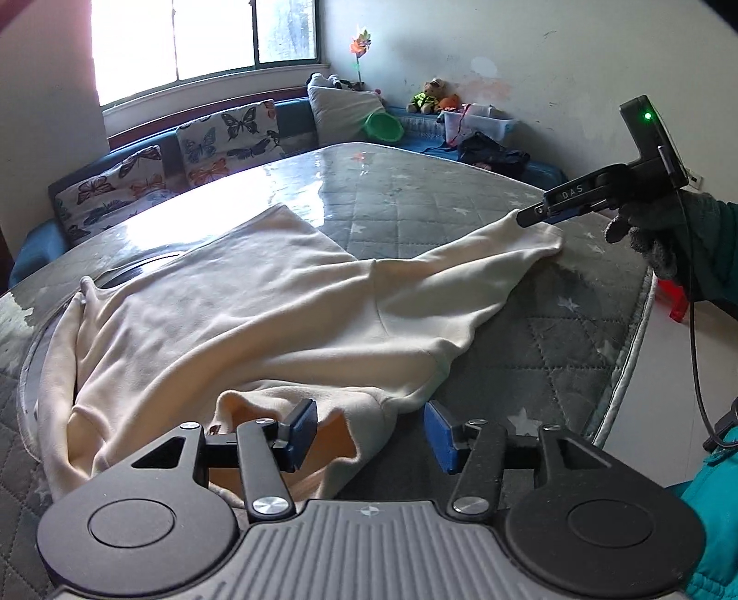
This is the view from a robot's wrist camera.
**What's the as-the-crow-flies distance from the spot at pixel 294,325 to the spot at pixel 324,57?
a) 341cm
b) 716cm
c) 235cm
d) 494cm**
a) 341cm

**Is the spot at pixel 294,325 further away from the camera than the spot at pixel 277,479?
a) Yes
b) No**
a) Yes

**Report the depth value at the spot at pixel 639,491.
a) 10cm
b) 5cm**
b) 5cm

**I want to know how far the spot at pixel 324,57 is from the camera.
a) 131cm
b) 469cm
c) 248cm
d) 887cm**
c) 248cm

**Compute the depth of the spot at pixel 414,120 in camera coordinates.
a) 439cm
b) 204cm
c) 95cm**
b) 204cm

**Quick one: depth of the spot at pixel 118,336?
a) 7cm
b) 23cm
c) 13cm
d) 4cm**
b) 23cm

